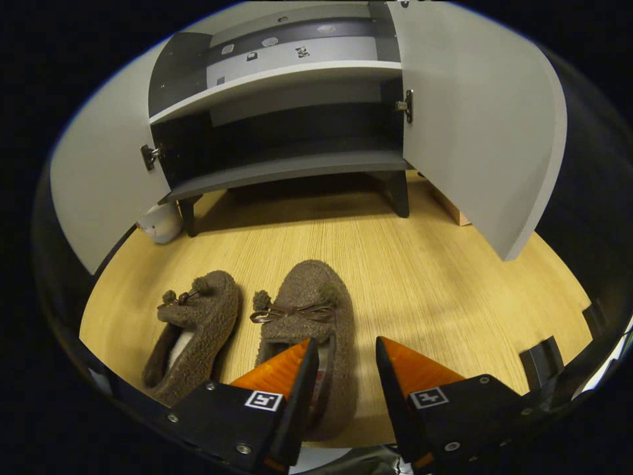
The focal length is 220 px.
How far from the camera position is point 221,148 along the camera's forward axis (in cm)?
55.0

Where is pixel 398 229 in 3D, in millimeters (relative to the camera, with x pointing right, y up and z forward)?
(149, 16, 362)

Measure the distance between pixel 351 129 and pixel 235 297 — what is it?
531mm

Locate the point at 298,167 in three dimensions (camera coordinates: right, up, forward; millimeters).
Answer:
(-32, 130, 328)

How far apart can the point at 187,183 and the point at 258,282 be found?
0.305 meters

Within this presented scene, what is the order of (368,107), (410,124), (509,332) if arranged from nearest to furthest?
(509,332), (410,124), (368,107)

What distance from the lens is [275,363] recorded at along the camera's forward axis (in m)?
0.104

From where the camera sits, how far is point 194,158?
458mm

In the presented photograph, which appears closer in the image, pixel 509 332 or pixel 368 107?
pixel 509 332

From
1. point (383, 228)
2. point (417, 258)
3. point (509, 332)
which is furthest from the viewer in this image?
point (383, 228)

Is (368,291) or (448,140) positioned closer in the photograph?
(448,140)

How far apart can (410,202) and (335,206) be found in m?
0.168

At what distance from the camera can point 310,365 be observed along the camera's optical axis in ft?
0.347

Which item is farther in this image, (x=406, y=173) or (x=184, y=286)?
(x=406, y=173)

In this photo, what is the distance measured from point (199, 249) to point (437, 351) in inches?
18.21

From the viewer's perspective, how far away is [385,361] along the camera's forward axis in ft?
0.328

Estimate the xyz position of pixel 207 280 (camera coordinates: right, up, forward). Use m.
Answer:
(-0.150, -0.063, 0.254)

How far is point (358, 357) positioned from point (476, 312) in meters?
0.171

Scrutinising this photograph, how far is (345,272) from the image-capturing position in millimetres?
303

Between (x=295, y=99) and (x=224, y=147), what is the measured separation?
10.37 inches

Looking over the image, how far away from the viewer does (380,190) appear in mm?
488

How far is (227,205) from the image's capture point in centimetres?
54.2

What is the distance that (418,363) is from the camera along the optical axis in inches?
3.48
